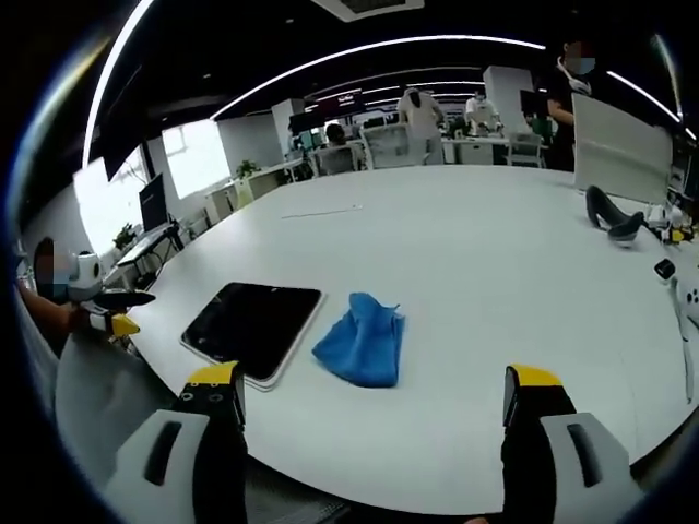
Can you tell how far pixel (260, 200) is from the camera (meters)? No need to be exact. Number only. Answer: 1.1
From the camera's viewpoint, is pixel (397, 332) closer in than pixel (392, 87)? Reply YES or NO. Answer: YES.
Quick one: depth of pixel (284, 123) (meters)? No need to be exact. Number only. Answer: 4.7
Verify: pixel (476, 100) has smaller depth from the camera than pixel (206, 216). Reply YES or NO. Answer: YES.
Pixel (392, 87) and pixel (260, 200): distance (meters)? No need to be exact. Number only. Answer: 5.4
